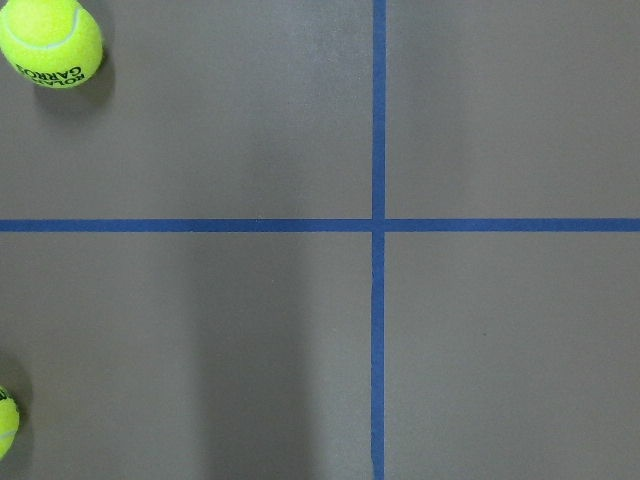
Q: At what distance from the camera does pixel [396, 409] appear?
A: Somewhere near 363 millimetres.
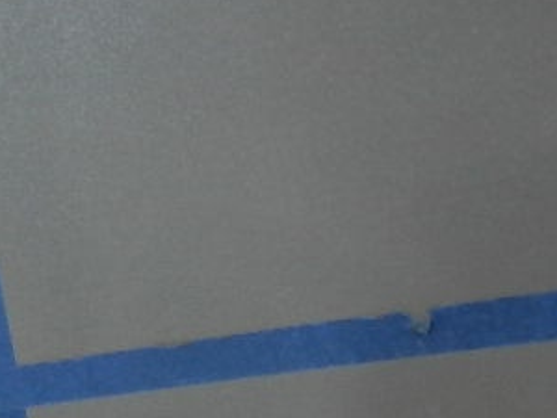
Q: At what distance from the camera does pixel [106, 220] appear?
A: Somewhere near 199 millimetres.
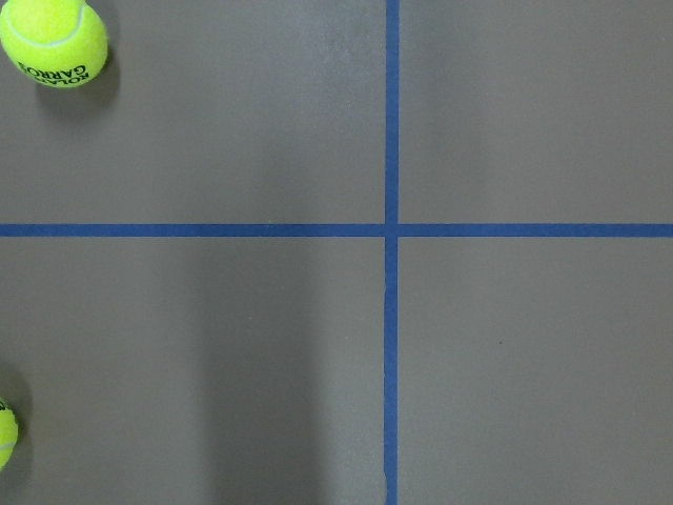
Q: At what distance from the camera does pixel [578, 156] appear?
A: Somewhere near 368 millimetres.
